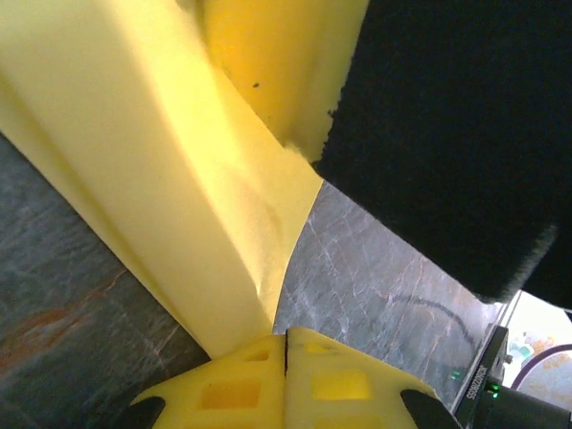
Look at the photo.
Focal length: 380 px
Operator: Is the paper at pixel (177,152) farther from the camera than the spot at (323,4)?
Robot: yes
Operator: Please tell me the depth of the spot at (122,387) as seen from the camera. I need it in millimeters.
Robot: 66
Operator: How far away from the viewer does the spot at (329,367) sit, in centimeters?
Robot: 7.0
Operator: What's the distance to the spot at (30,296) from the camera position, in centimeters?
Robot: 5.3
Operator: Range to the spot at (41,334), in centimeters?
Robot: 5.5
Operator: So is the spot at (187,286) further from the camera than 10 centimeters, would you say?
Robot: no
